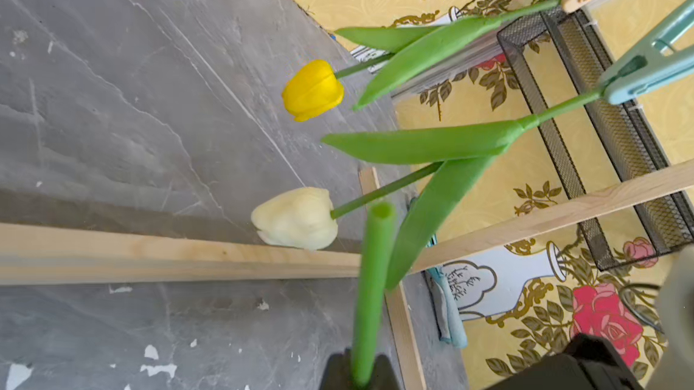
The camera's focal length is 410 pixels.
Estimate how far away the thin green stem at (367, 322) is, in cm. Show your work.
Real span ≈ 3.7 cm
Opposite edges: (358, 389), (385, 201)
Apparent span = √((385 - 358)² + (389 - 201)²) = 190 px
Depth = focal length · real span / apparent span = 410 · 3.7 / 190 = 8.0 cm
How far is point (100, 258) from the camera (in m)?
0.188
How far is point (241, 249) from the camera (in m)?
0.266
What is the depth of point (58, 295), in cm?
20.6
